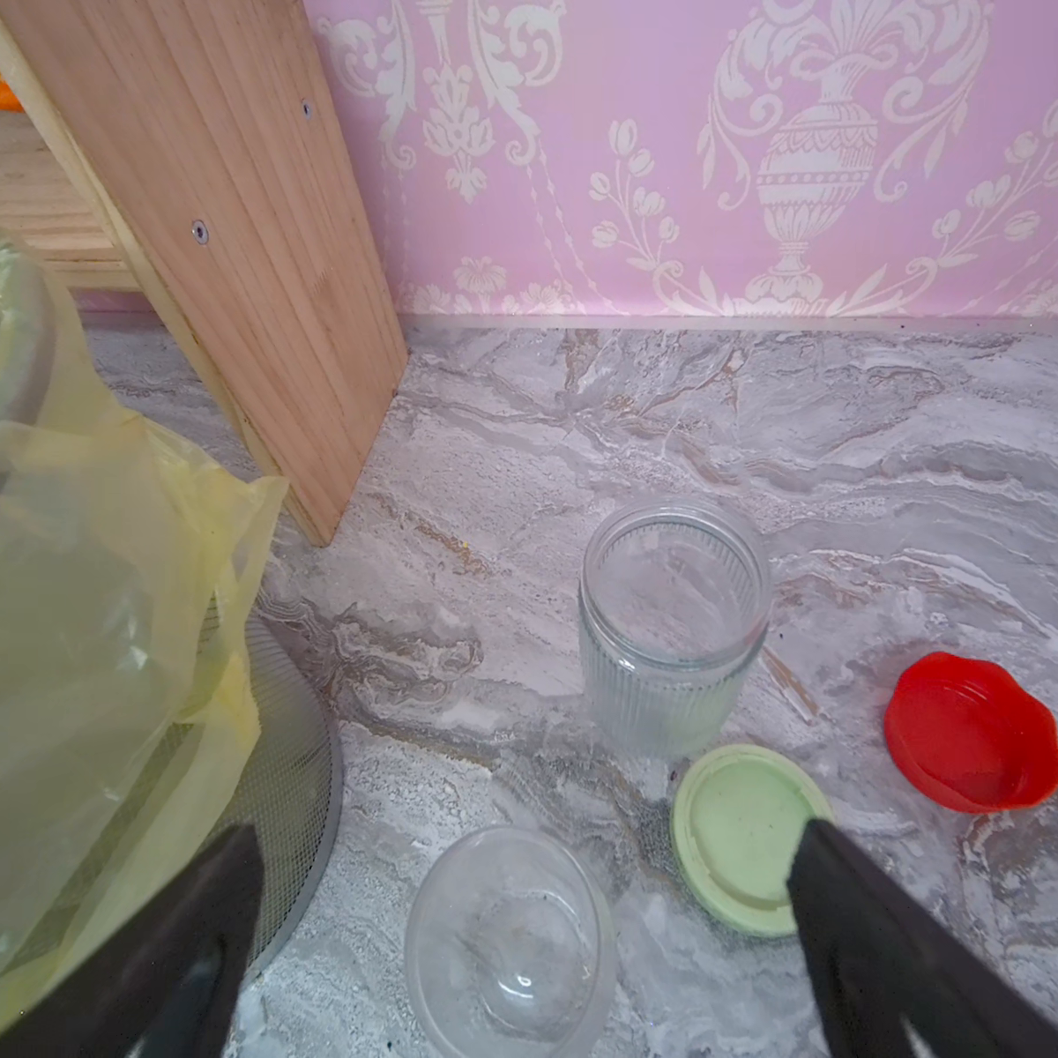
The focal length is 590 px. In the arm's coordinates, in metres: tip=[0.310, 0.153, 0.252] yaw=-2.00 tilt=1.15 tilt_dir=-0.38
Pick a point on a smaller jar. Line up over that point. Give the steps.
Smaller jar: at (673, 592)
Where the gripper would land: (576, 977)
Offset right in the image ≈ 0.050 m
Offset up in the image ≈ 0.111 m
Image right, in the arm's axes = (cos(yaw), sin(yaw)) = (cos(-2.00), sin(-2.00)) = (-0.416, -0.909)
Image up, in the arm's axes = (-sin(yaw), cos(yaw)) = (0.909, -0.416)
Move = offset right * image right + offset up * image up = 0.050 * (-0.416, -0.909) + 0.111 * (0.909, -0.416) = (0.080, -0.092) m
Target = tip + move = (0.310, 0.153) + (0.080, -0.092) = (0.390, 0.061) m
Distance to move = sqrt(0.080^2 + (-0.092)^2) = 0.122 m
Lined up to begin with (within 0.02 m)? 0.122 >= 0.02, so no
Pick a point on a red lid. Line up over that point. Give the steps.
Red lid: at (967, 729)
Where the gripper would land: (576, 977)
Offset right in the image ≈ 0.213 m
Offset up in the image ≈ 0.100 m
Image right, in the arm's axes = (cos(yaw), sin(yaw)) = (cos(-2.00), sin(-2.00)) = (-0.416, -0.909)
Image up, in the arm's axes = (-sin(yaw), cos(yaw)) = (0.909, -0.416)
Move = offset right * image right + offset up * image up = 0.213 * (-0.416, -0.909) + 0.100 * (0.909, -0.416) = (0.002, -0.235) m
Target = tip + move = (0.310, 0.153) + (0.002, -0.235) = (0.312, -0.082) m
Distance to move = sqrt(0.002^2 + (-0.235)^2) = 0.235 m
Lined up to begin with (within 0.02 m)? 0.235 >= 0.02, so no
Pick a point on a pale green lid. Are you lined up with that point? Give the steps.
Pale green lid: at (749, 802)
Where the gripper would land: (576, 977)
Offset right in the image ≈ 0.094 m
Offset up in the image ≈ 0.068 m
Image right, in the arm's axes = (cos(yaw), sin(yaw)) = (cos(-2.00), sin(-2.00)) = (-0.416, -0.909)
Image up, in the arm's axes = (-sin(yaw), cos(yaw)) = (0.909, -0.416)
Move = offset right * image right + offset up * image up = 0.094 * (-0.416, -0.909) + 0.068 * (0.909, -0.416) = (0.023, -0.114) m
Target = tip + move = (0.310, 0.153) + (0.023, -0.114) = (0.333, 0.039) m
Distance to move = sqrt(0.023^2 + (-0.114)^2) = 0.116 m
Lined up (within 0.02 m)? 0.116 >= 0.02, so no
